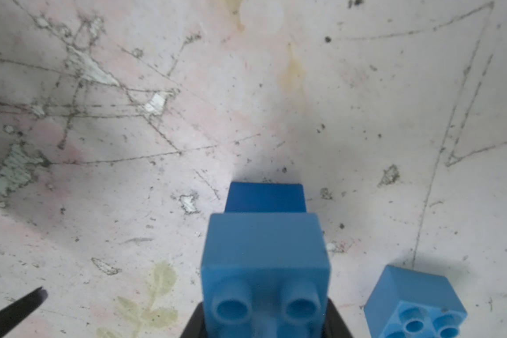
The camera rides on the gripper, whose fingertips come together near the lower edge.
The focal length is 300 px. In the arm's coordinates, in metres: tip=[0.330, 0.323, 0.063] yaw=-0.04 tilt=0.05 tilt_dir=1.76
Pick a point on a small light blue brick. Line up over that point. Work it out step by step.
Small light blue brick: at (414, 311)
Spot straight below the gripper: (261, 318)
Offset right in the picture ≈ 0.068 m
Offset up in the picture ≈ -0.029 m (measured parallel to the ground, though from here the point appears above the landing spot)
Picture right, in the arm's axes = (cos(yaw), sin(yaw)) = (cos(-0.04), sin(-0.04)) = (0.999, -0.040)
Picture up, in the arm's axes = (-sin(yaw), cos(yaw)) = (0.040, 0.999)
Move = offset right × picture right + offset up × picture up = 0.068 × (0.999, -0.040) + (-0.029) × (0.040, 0.999) = (0.067, -0.032) m
Target = tip + move = (0.330, 0.323) + (0.067, -0.032) = (0.397, 0.291) m
Distance to move = √(0.067² + (-0.032)²) = 0.074 m
Lined up already (within 0.02 m)? 0.074 ≥ 0.02, so no
